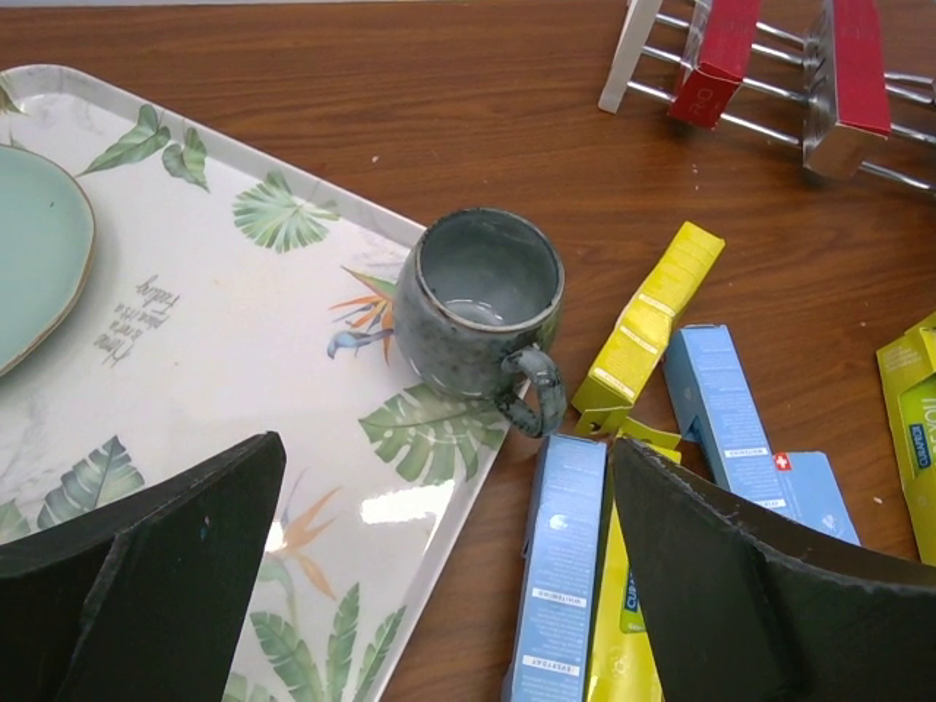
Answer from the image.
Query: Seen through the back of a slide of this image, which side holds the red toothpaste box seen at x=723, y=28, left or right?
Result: left
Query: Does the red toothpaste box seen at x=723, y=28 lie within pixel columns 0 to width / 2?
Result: no
